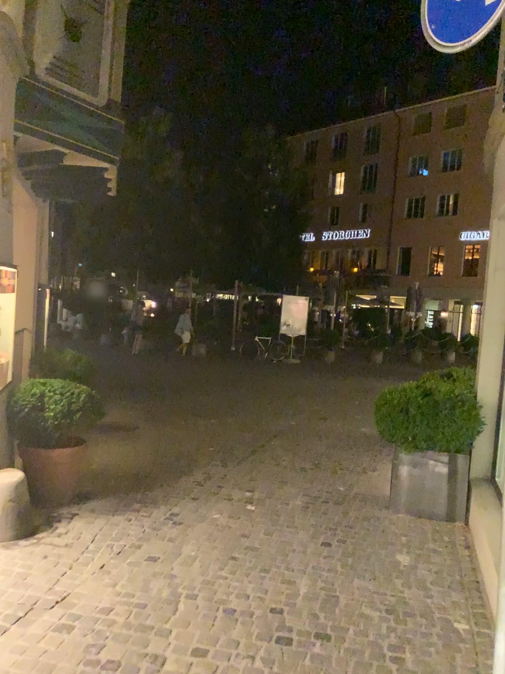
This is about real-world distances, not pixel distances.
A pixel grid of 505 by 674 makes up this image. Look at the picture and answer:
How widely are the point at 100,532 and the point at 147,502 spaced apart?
671mm

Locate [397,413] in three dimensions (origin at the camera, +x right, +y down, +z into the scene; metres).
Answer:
(1.28, 0.73, 4.92)

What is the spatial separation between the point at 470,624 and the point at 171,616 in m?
1.61

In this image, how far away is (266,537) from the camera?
13.3 ft

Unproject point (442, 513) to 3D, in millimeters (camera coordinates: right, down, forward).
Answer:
(1597, 1540, 4711)

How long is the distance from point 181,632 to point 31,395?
2.34 meters

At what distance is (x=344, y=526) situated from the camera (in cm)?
436

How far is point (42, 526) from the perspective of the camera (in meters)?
4.08

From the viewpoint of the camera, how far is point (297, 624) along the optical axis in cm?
293

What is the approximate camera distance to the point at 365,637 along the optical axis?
9.37ft

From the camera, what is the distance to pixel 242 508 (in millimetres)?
4633

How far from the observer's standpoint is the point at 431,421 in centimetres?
466

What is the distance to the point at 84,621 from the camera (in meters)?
2.85

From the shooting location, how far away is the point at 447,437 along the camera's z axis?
455cm

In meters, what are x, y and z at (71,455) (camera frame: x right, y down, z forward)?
(-1.46, 1.02, 4.54)
